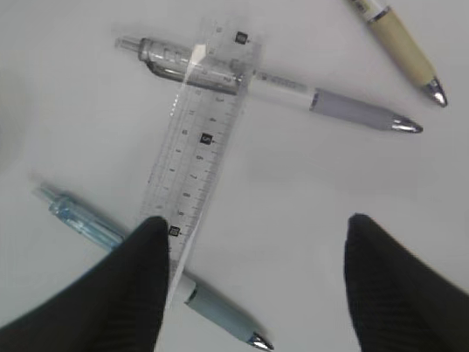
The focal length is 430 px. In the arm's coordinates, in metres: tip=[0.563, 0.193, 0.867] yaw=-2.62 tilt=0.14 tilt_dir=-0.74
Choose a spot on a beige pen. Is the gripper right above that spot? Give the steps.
Beige pen: at (380, 17)
Where the gripper would land: (263, 152)
Gap right in the image ≈ 0.051 m
Gap up in the image ≈ 0.064 m
Image right, in the arm's axes = (cos(yaw), sin(yaw)) = (cos(-2.62), sin(-2.62)) = (-0.867, -0.498)
Image up, in the arm's axes = (-sin(yaw), cos(yaw)) = (0.498, -0.867)
Move = gap right × image right + gap up × image up = 0.051 × (-0.867, -0.498) + 0.064 × (0.498, -0.867) = (-0.012, -0.081) m
Target = tip + move = (0.563, 0.193) + (-0.012, -0.081) = (0.551, 0.112) m
Distance to move = √((-0.012)² + (-0.081)²) = 0.082 m
Lined up (within 0.02 m)? 0.082 ≥ 0.02, so no
